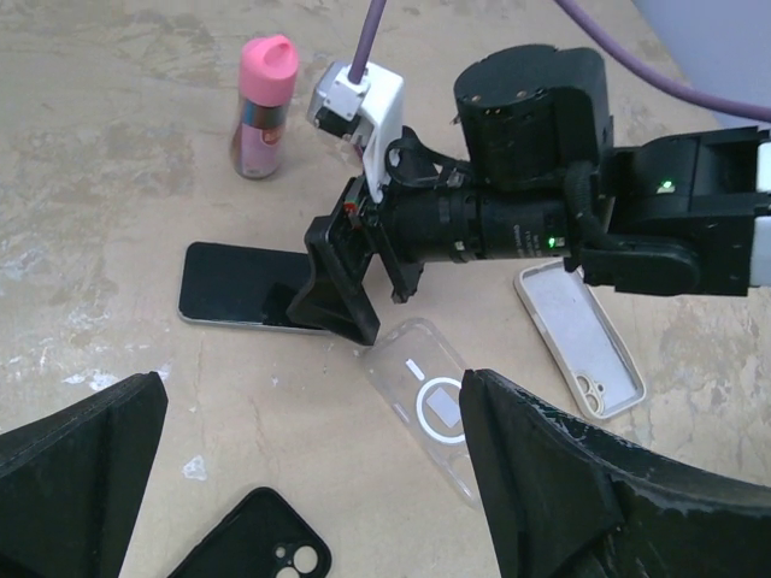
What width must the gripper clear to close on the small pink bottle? 3.7 cm
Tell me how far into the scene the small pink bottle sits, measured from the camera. 36.5 cm
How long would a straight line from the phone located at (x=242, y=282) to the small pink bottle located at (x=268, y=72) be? 15.9 cm
